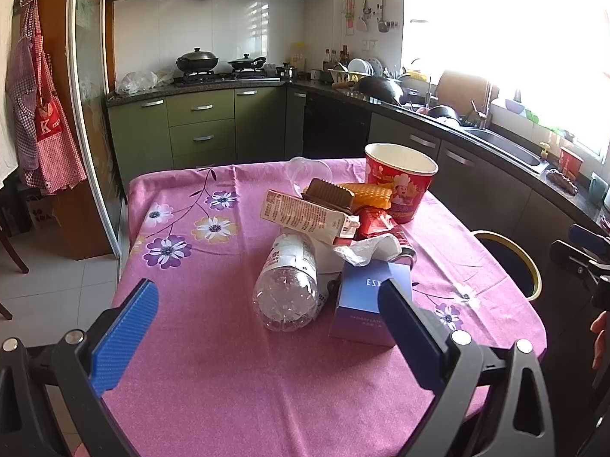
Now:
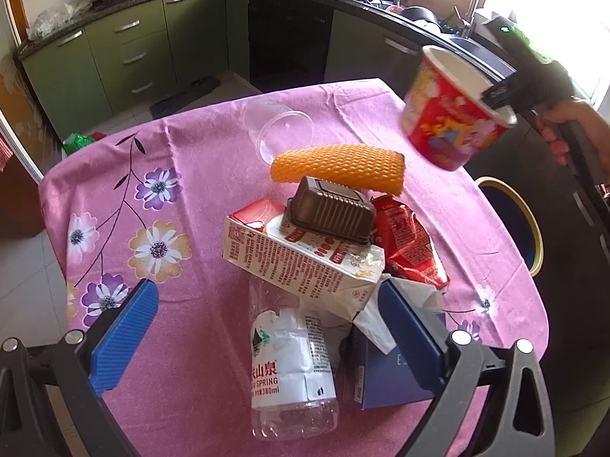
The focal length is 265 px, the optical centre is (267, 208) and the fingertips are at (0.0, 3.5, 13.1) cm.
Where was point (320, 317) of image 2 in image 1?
[314, 248]
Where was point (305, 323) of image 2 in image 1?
[303, 244]
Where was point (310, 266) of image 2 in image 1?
[309, 211]
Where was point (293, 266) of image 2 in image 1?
[300, 213]
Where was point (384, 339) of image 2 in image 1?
[354, 261]
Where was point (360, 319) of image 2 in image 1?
[339, 249]
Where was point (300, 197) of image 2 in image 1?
[311, 183]
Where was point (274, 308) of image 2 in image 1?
[285, 233]
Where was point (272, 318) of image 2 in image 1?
[283, 237]
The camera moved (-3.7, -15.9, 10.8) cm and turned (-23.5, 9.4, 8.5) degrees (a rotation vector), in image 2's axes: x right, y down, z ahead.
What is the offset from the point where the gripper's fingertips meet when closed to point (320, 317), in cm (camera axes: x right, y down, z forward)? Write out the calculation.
In image 1: (314, 248)
Lens distortion: small
With the camera's turn undone = (314, 248) rotated by (23.5, -9.4, -8.5) degrees = (267, 133)
Shift in y = 133 - 317 = -184 px
Pixels from centre = 133 - 208 = -75 px
Depth = (focal length * move down - pixels from centre * move ahead) / shift = (265 * (-15.9) - (-75) * 10.8) / (-184) = (-4213.5 - (-810)) / (-184) = -3403.5 / (-184) = 18.5 cm
Right of the camera ≈ 4.0 cm
Down from the camera ≈ 8.2 cm
Offset = (right, down, depth) - fingertips = (4.0, 8.2, 18.5) - (0.0, 3.5, 13.1) = (4.0, 4.7, 5.4) cm
Would the fingertips close on that exact spot? no
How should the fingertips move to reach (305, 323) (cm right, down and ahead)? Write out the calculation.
In image 1: (303, 244)
Lens distortion: small
With the camera's turn undone = (303, 244) rotated by (23.5, -9.4, -8.5) degrees = (256, 131)
Shift in y = 131 - 323 = -192 px
Pixels from centre = 131 - 208 = -77 px
Depth = (focal length * move down - pixels from centre * move ahead) / shift = (265 * (-15.9) - (-77) * 10.8) / (-192) = (-4213.5 - (-831.6)) / (-192) = -3381.9 / (-192) = 17.6 cm
Right of the camera ≈ 2.8 cm
Down from the camera ≈ 8.2 cm
Offset = (right, down, depth) - fingertips = (2.8, 8.2, 17.6) - (0.0, 3.5, 13.1) = (2.8, 4.7, 4.5) cm
Would the fingertips close on that exact spot? no
